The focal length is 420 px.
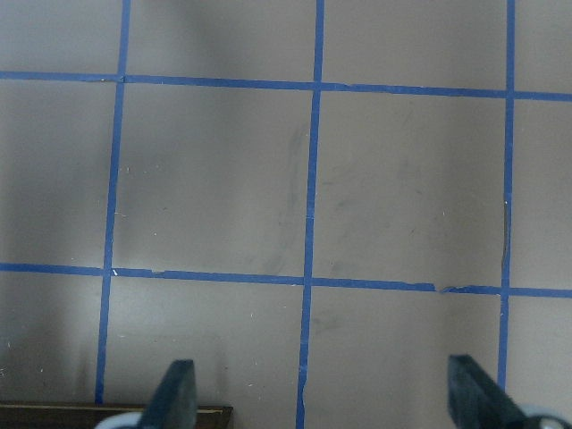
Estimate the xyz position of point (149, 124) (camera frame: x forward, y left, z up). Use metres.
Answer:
(0.511, 0.169, 0.113)

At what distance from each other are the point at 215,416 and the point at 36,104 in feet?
1.430

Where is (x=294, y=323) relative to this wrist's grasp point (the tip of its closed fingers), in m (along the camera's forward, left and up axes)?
(0.342, 0.003, -0.072)

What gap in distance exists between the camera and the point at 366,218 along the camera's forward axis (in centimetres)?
50.6

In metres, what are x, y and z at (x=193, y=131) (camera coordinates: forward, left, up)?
(0.511, 0.115, 0.104)

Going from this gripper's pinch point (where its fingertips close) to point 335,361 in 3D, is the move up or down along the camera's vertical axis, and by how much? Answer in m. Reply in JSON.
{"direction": "down", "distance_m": 0.117}

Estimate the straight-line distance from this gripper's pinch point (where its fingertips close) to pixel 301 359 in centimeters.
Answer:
35.9

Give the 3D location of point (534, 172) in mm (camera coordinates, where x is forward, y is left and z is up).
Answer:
(506, -303, 54)

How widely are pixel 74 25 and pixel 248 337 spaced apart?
443mm

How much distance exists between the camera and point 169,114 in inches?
20.13

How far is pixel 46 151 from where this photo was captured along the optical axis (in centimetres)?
51.1

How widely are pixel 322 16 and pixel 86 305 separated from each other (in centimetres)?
45.8

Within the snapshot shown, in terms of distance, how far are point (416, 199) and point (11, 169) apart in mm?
500

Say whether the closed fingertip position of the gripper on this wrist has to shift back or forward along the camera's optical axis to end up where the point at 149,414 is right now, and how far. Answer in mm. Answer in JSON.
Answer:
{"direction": "back", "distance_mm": 48}

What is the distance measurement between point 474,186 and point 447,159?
0.151 ft

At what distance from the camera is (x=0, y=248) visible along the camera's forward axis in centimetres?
50.8

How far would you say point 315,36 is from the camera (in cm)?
51.3

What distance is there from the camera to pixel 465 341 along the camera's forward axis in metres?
0.500

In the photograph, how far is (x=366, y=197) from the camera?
0.507 m

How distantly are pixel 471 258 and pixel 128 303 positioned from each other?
1.378 ft

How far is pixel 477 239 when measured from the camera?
504 mm

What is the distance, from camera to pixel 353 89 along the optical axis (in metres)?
0.511
